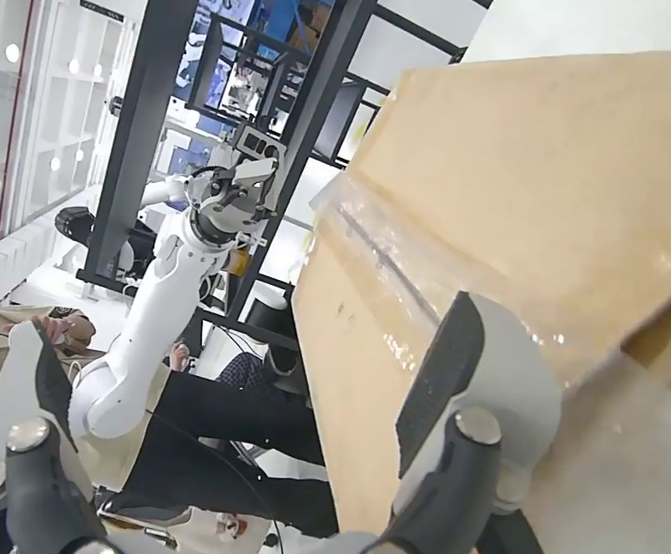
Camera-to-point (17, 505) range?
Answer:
5.7 cm.
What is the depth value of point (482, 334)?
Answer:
8.4 cm.
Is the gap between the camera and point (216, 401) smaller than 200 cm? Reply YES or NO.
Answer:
YES.
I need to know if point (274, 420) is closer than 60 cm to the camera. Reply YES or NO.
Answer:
NO.
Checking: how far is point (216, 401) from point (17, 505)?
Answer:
99.3 cm.
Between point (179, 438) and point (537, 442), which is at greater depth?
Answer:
Point (179, 438).
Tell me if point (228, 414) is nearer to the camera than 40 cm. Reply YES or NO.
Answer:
NO.
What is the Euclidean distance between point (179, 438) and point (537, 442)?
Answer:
95.0 cm.
